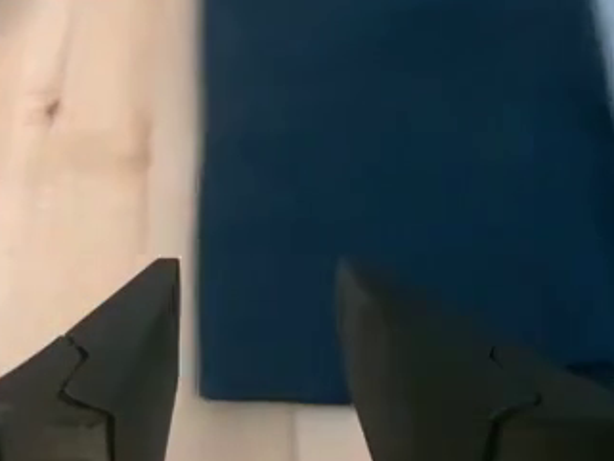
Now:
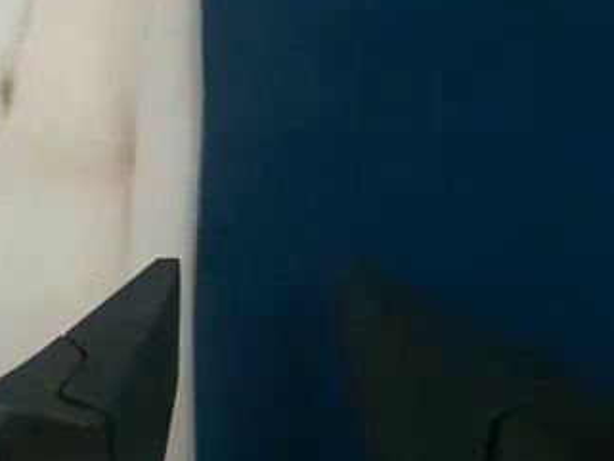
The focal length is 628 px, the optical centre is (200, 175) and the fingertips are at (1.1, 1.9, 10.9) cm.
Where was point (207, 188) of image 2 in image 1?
[205, 182]
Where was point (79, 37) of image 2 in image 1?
[107, 67]
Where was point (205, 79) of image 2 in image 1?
[204, 97]
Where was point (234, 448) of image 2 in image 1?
[227, 371]
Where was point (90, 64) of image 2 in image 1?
[116, 87]
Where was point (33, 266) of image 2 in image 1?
[74, 241]
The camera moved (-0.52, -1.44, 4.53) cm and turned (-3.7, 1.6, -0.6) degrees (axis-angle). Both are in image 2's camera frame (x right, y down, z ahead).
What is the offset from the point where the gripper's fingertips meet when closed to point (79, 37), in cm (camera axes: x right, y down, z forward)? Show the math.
In image 1: (107, 67)
Lens distortion: small
Corrected for the turn = (107, 67) rotated by (3.7, -1.6, 0.6) degrees = (89, 23)
Parallax in y = 23 - 37 = -14 px
Pixels from centre = 23 - 175 = -152 px
Depth = (focal length * move down - pixels from centre * move ahead) / parallax = (628 * (-1.44) - (-152) * 4.53) / (-14) = (-904.32 - (-688.56)) / (-14) = -215.76 / (-14) = 15.4 cm
Right of the camera = (x - centre x) * depth / focal length = (79 - 200) * 15.4 / 628 = -3.0 cm
Down from the camera = (y - centre y) * depth / focal length = (37 - 175) * 15.4 / 628 = -3.4 cm
From the fingertips = (right, down, depth) - fingertips = (-3.0, -3.4, 15.4) - (1.1, 1.9, 10.9) = (-4.1, -5.3, 4.5) cm
Between the fingers? no
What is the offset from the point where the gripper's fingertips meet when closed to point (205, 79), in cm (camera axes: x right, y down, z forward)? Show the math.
In image 1: (204, 97)
Lens distortion: small
Corrected for the turn = (204, 97) rotated by (3.7, -1.6, 0.6) degrees = (187, 55)
Parallax in y = 55 - 79 = -24 px
Pixels from centre = 55 - 175 = -120 px
Depth = (focal length * move down - pixels from centre * move ahead) / parallax = (628 * (-1.44) - (-120) * 4.53) / (-24) = (-904.32 - (-543.6)) / (-24) = -360.72 / (-24) = 15.0 cm
Right of the camera = (x - centre x) * depth / focal length = (205 - 200) * 15.0 / 628 = 0.1 cm
Down from the camera = (y - centre y) * depth / focal length = (79 - 175) * 15.0 / 628 = -2.3 cm
From the fingertips = (right, down, depth) - fingertips = (0.1, -2.3, 15.0) - (1.1, 1.9, 10.9) = (-1.0, -4.2, 4.1) cm
Between the fingers? no
